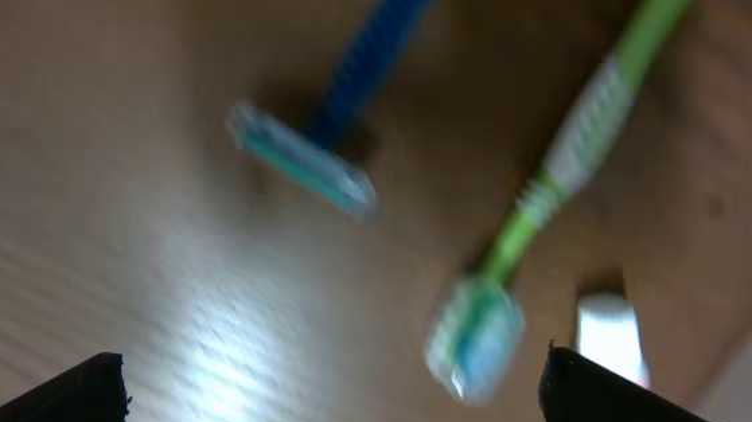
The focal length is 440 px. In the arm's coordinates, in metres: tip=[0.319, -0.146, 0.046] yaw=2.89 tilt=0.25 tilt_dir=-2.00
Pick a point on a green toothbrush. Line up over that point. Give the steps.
Green toothbrush: at (475, 338)
Spot straight below the gripper: (314, 281)
Error right in the picture ~ 0.052 m
Error up in the picture ~ -0.013 m
Picture right, in the arm's axes = (cos(yaw), sin(yaw)) = (cos(2.89), sin(2.89)) = (-0.969, 0.249)
Picture up, in the arm's axes = (-sin(yaw), cos(yaw)) = (-0.249, -0.969)
Move = error right * picture right + error up * picture up = 0.052 * (-0.969, 0.249) + (-0.013) * (-0.249, -0.969) = (-0.047, 0.026) m
New position = tip + move = (0.319, -0.146) + (-0.047, 0.026) = (0.272, -0.120) m
Length of the move = sqrt((-0.047)**2 + 0.026**2) = 0.054 m
Already lined up (within 0.02 m)? 0.054 >= 0.02, so no
